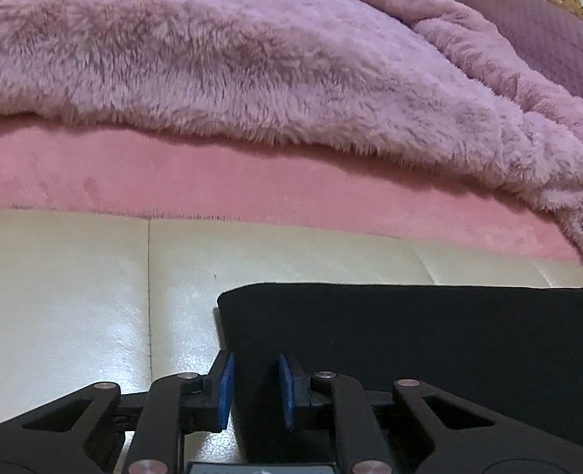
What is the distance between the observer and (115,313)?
172mm

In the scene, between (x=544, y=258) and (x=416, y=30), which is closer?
(x=544, y=258)

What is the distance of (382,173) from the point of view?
329 millimetres

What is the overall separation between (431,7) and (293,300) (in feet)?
3.945

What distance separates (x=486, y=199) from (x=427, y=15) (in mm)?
936

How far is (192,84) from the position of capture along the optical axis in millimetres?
251

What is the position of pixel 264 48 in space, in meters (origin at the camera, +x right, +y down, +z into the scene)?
(-0.018, -0.140, 0.258)

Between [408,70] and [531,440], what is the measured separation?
1.084ft

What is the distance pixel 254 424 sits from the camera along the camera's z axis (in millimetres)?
139

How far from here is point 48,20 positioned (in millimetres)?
194

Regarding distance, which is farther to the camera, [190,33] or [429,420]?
[190,33]

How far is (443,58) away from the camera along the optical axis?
0.796 m

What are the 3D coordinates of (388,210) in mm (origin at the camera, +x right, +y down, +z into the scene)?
(81, -23, 313)

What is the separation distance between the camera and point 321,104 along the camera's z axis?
11.22 inches

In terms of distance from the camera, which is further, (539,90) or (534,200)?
(539,90)

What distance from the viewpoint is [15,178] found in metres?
0.205

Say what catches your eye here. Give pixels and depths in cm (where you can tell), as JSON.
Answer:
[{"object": "fluffy purple blanket", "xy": [183, 45], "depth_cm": 23.7}, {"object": "cream leather bench", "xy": [30, 311], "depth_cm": 15.5}, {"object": "black pants", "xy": [438, 352]}]

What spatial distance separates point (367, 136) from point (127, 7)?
0.208 metres
